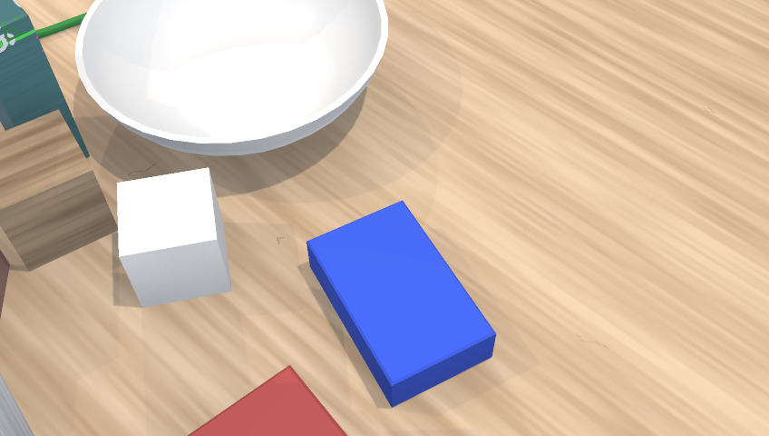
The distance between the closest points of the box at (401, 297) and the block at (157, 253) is 3.1 cm.
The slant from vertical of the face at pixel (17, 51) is 0°.
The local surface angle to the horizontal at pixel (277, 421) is 0°.
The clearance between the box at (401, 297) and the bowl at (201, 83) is 4.2 cm.
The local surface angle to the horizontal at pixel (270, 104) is 0°.
